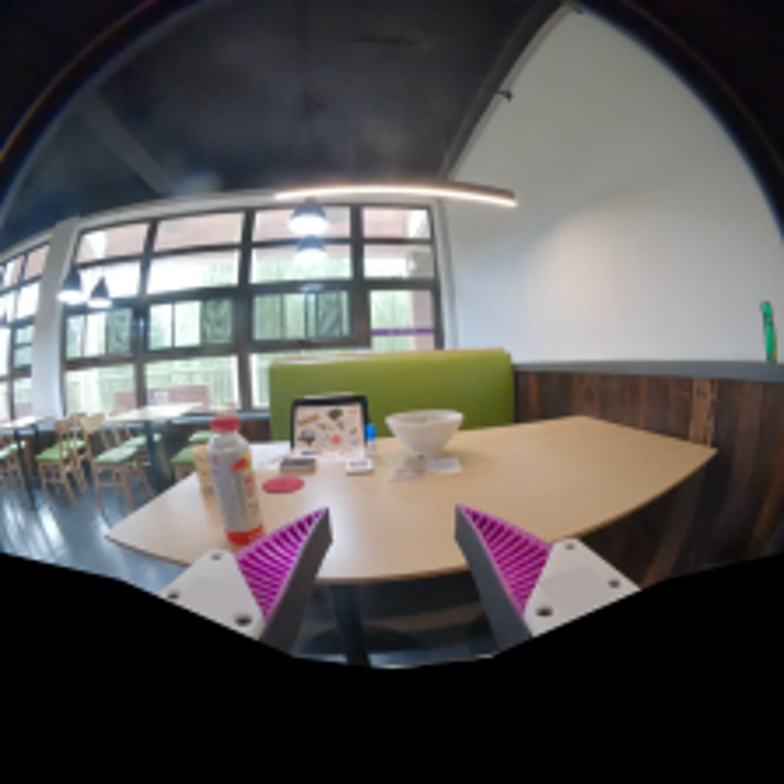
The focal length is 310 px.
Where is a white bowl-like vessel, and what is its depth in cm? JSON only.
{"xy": [425, 439], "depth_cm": 71.7}
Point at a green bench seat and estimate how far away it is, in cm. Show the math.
Position in the image: (393, 379)
Opposite edges: (269, 397), (511, 389)
Size in pixels = sqrt((511 - 269)^2 + (397 - 389)^2) = 242 px
Physical size ≈ 127.6 cm
Distance = focal length * physical size / size in pixels = 310 * 127.6 / 242 = 163.5 cm
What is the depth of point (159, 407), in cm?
223.7
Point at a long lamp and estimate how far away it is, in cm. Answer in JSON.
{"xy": [418, 190], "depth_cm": 118.2}
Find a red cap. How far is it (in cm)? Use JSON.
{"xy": [225, 425], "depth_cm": 35.0}
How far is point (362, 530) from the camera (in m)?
0.405
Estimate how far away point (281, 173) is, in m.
2.592
